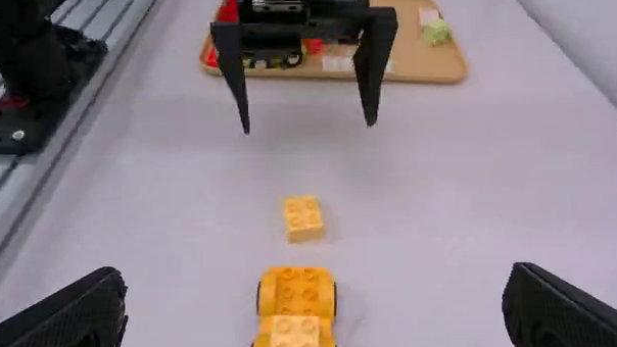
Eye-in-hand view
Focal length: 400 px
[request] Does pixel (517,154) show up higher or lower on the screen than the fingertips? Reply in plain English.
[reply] In the picture, pixel (517,154) appears higher than the fingertips.
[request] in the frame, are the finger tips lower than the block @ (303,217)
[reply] Yes.
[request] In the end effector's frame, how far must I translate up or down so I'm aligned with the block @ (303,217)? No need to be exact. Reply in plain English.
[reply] Go 14 centimeters down.
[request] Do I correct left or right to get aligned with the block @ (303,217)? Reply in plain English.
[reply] My answer: left.
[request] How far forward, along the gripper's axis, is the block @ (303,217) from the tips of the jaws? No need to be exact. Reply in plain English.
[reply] The block @ (303,217) is 22 centimeters ahead.
